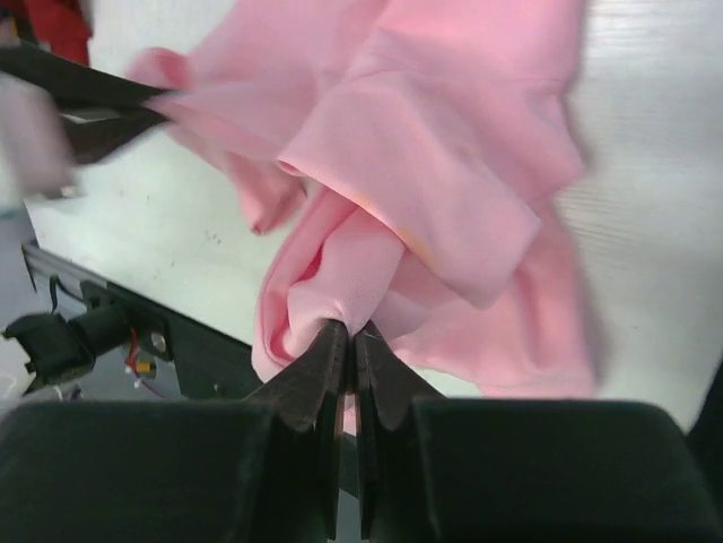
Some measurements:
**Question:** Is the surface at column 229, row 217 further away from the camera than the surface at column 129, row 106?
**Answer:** Yes

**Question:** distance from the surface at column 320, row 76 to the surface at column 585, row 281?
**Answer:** 0.209 meters

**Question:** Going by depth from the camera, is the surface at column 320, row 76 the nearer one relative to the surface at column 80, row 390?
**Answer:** Yes

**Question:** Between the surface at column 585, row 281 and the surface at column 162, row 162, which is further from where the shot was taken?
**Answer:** The surface at column 162, row 162

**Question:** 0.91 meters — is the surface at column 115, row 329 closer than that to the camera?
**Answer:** Yes

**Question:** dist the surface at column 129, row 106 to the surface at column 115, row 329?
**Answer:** 0.435 meters

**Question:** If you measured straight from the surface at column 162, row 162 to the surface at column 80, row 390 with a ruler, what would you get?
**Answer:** 0.590 meters

